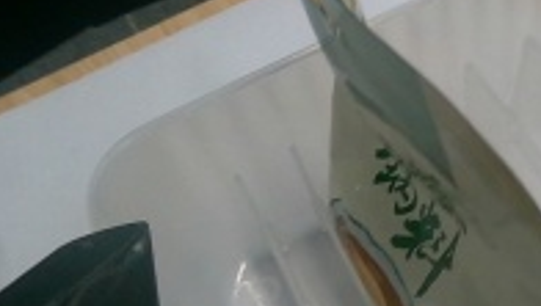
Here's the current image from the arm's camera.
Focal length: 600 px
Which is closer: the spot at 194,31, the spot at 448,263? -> The spot at 448,263.
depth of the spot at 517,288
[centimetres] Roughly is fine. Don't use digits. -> Thirteen centimetres.
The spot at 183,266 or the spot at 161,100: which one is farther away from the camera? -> The spot at 161,100.
